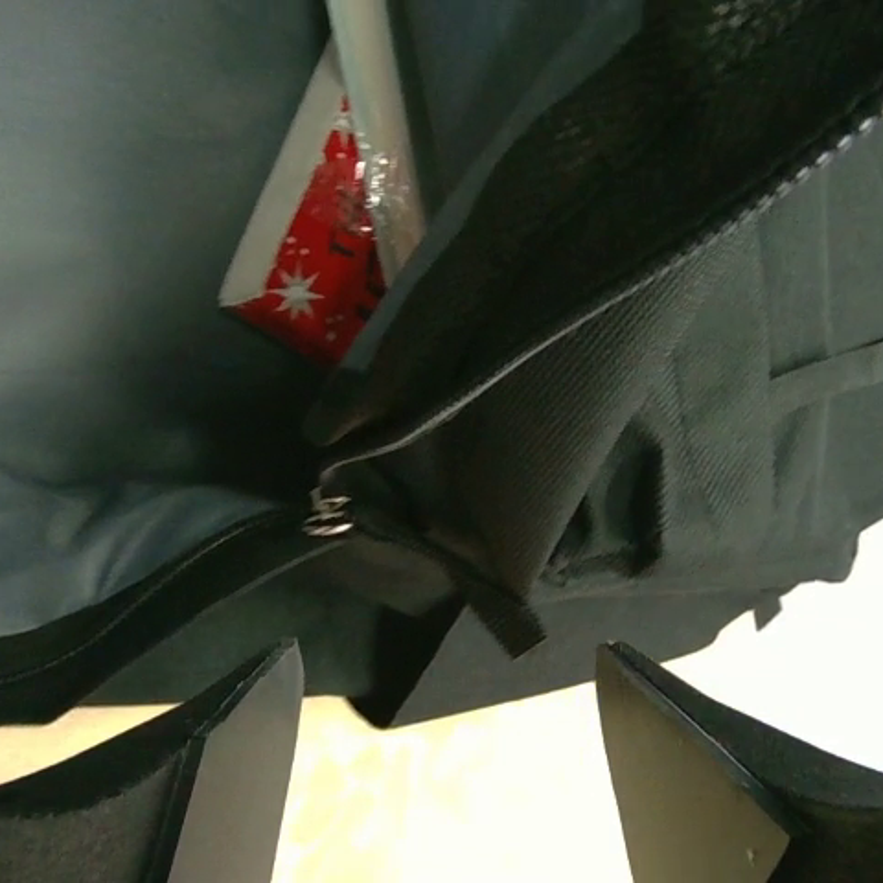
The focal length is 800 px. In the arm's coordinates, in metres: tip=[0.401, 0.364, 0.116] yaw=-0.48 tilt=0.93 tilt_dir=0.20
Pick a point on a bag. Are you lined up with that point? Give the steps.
Bag: pixel (0, 451)
Going straight down, the gripper lands at: (198, 542)
Gap right in the image ≈ -0.044 m
Gap up in the image ≈ 0.031 m
Image right, in the arm's axes = (cos(yaw), sin(yaw)) = (cos(-0.48), sin(-0.48)) = (0.887, -0.462)
Image up, in the arm's axes = (-sin(yaw), cos(yaw)) = (0.462, 0.887)
Move = gap right · image right + gap up · image up = -0.044 · (0.887, -0.462) + 0.031 · (0.462, 0.887) = (-0.025, 0.048) m
New position = tip + move = (0.401, 0.364) + (-0.025, 0.048) = (0.376, 0.412) m
Distance to move = √((-0.025)² + 0.048²) = 0.054 m
Lined up (within 0.02 m)? 0.054 ≥ 0.02, so no
